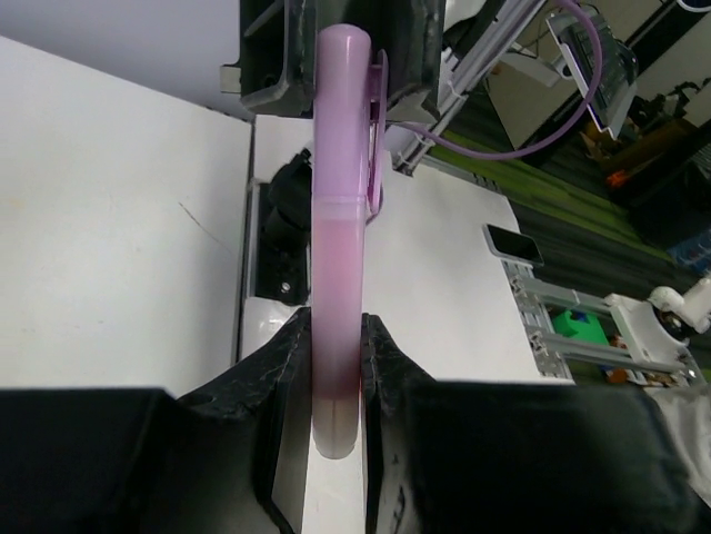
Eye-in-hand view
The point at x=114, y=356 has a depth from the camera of 43.3 centimetres.
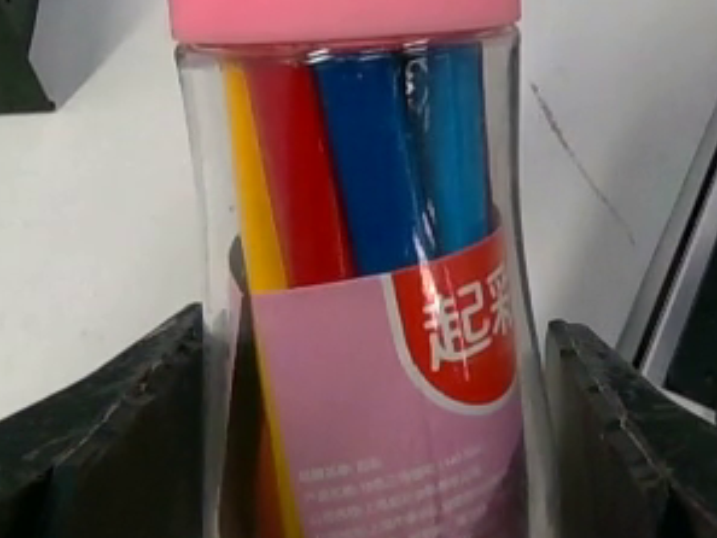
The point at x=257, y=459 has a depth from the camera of 11.6 centimetres.
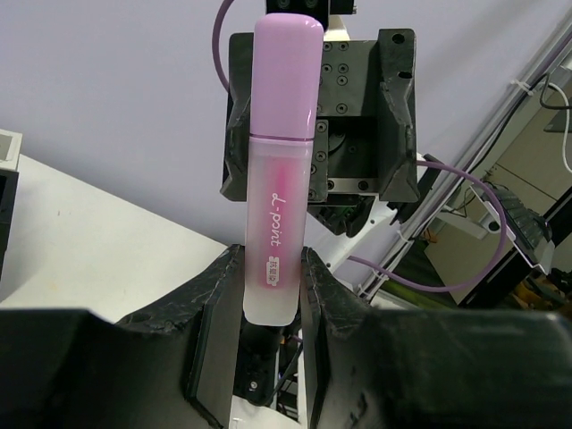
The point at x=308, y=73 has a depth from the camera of 11.9 centimetres.
